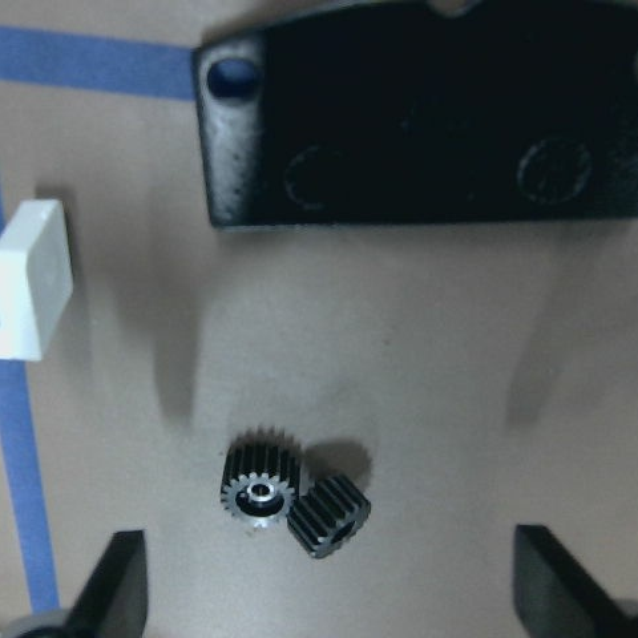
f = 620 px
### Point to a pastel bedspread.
pastel bedspread not found

### Where in the image do you see a small black toothed gear, and how far from the camera (in cm)?
(263, 491), 16.8 centimeters

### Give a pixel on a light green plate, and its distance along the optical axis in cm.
no light green plate in view

